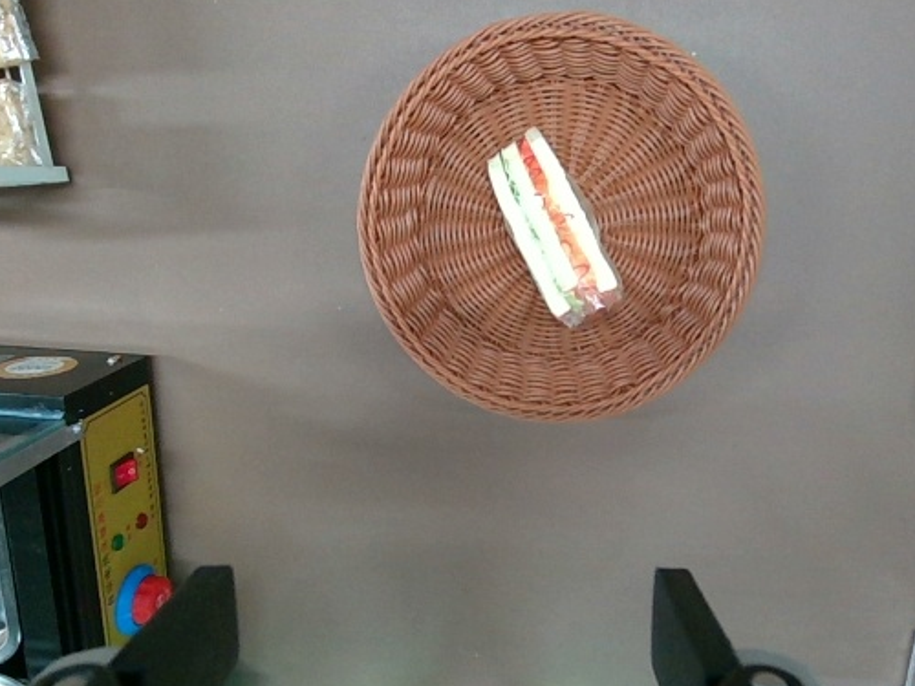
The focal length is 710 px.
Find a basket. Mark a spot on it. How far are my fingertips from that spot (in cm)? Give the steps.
Where the fingertips would meet: pixel (450, 578), depth ≈ 16.3 cm
Basket: pixel (637, 121), depth ≈ 53.1 cm
Forward = object depth - fingertip depth = 53.1 - 16.3 = 36.8 cm
Right of the fingertips ≈ 11.3 cm
Down from the fingertips ≈ -22.5 cm
Straight-line distance = sqrt(forward^2 + right^2 + down^2) = sqrt(36.8^2 + 11.3^2 + (-22.5)^2) = 44.6 cm
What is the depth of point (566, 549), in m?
0.64
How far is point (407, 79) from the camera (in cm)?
54.8
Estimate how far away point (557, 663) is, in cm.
67.6
